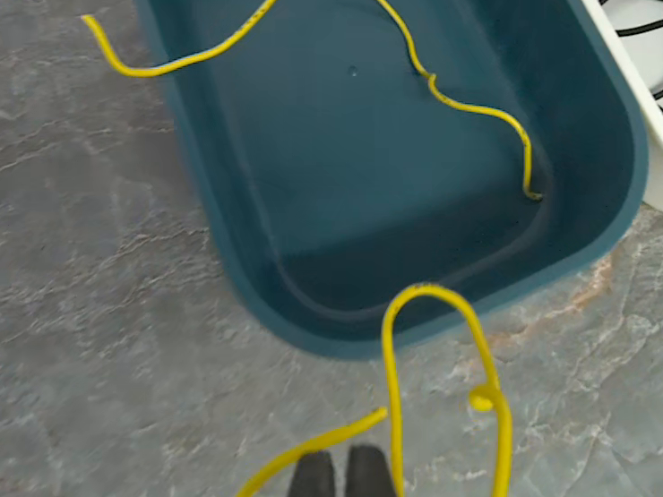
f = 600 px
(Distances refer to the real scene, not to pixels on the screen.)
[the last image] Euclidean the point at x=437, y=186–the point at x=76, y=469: 19 cm
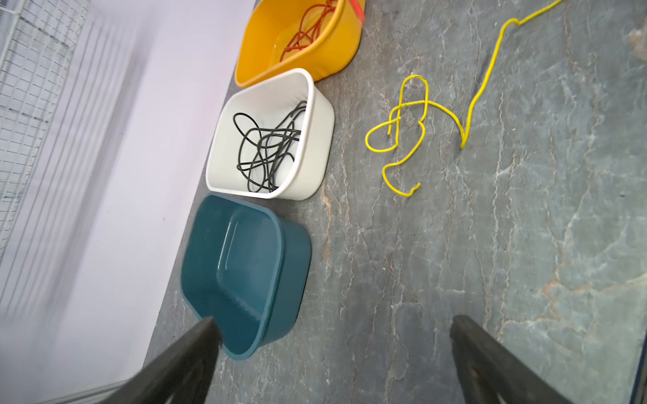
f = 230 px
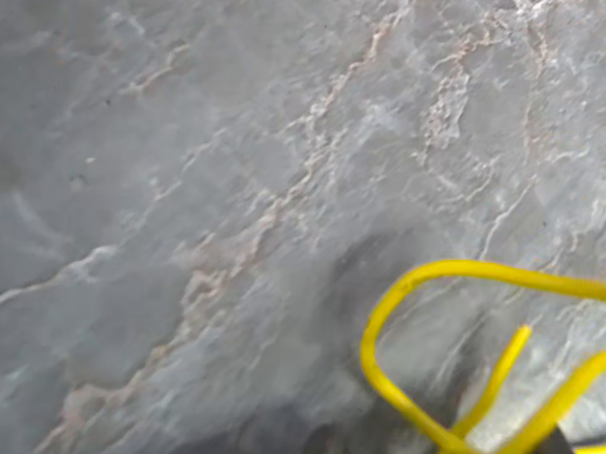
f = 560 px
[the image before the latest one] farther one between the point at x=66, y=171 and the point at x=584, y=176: the point at x=66, y=171
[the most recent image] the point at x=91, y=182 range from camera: 11 cm
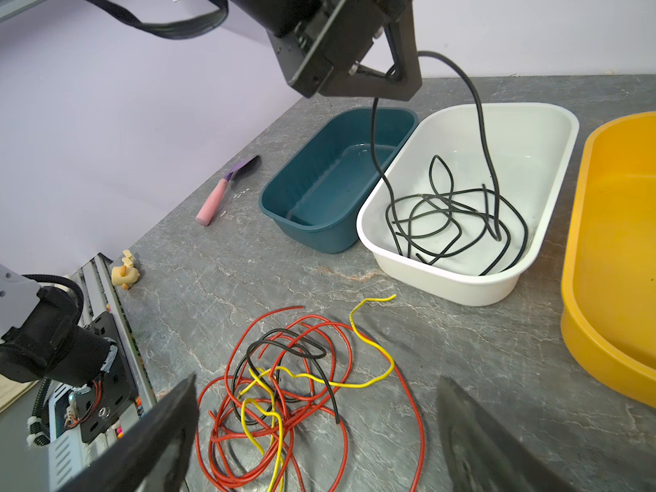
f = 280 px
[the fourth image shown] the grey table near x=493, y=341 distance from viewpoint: 25 cm
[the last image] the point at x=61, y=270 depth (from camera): 57 cm
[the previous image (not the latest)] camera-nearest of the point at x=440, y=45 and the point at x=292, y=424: the point at x=292, y=424
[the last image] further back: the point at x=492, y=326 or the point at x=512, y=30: the point at x=512, y=30
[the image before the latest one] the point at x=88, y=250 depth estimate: 11 cm
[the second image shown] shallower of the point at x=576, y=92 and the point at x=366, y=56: the point at x=576, y=92
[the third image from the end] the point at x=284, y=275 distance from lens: 26 cm
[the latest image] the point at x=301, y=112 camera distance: 70 cm
